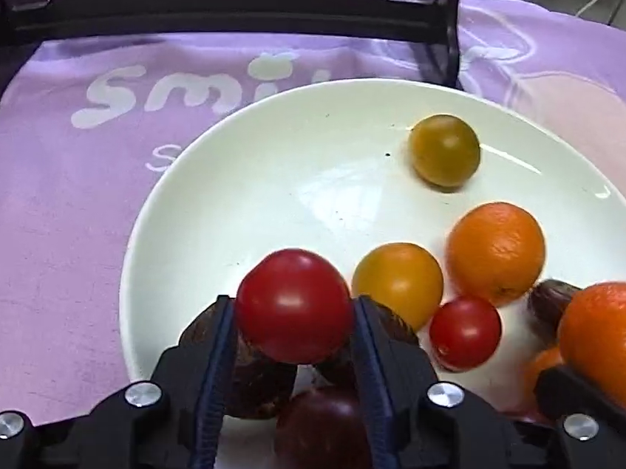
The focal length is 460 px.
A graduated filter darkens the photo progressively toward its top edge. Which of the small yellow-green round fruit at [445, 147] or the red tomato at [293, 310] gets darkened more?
The small yellow-green round fruit.
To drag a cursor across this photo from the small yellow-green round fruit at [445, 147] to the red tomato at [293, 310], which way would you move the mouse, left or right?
Left.
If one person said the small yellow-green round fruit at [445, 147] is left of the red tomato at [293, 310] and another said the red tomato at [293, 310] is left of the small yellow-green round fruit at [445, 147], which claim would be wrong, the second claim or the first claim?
The first claim.
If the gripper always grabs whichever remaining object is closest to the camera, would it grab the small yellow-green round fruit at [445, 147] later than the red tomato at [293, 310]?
Yes.
